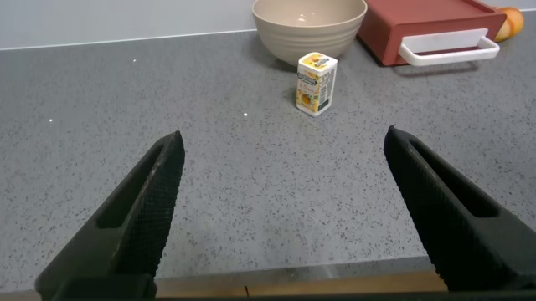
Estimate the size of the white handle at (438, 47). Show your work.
True size: about 15.5 cm
Opposite edges: (398, 52), (494, 42)
Apparent size = sqrt((494 - 398)^2 + (52 - 42)^2) = 97 px
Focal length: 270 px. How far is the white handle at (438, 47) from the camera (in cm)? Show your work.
Distance from the camera = focal length * true size / apparent size = 270 * 15.5 / 97 = 43.1 cm
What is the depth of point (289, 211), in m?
0.30
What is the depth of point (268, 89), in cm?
46.6
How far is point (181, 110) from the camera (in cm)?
43.5
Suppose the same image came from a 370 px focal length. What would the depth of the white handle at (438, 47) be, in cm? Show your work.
Distance from the camera = focal length * true size / apparent size = 370 * 15.5 / 97 = 59.1 cm
